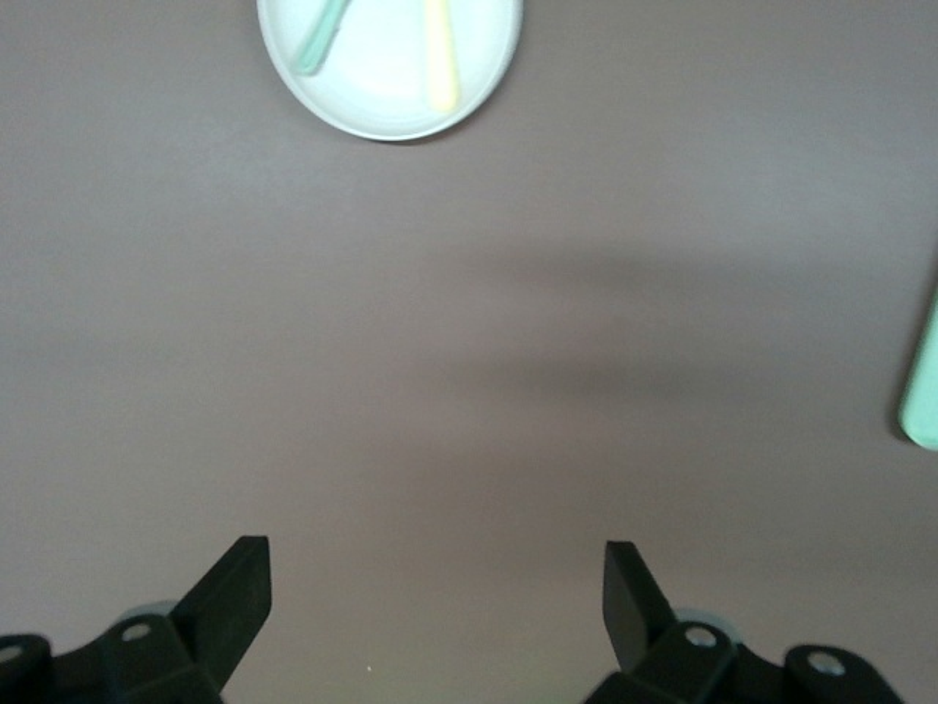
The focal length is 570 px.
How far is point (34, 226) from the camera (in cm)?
49.2
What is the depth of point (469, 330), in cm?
52.5
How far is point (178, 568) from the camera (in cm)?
57.7
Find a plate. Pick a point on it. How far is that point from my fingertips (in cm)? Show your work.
Where the fingertips would meet: pixel (437, 573), depth ≈ 16.4 cm
Plate: pixel (408, 66), depth ≈ 46.8 cm
Forward = object depth − fingertip depth = 46.8 − 16.4 = 30.4 cm
Right of the fingertips ≈ -4.4 cm
Down from the fingertips ≈ -30.4 cm
Total distance = √(forward² + right² + down²) = √(30.4² + (-4.4)² + (-30.4)²) = 43.2 cm
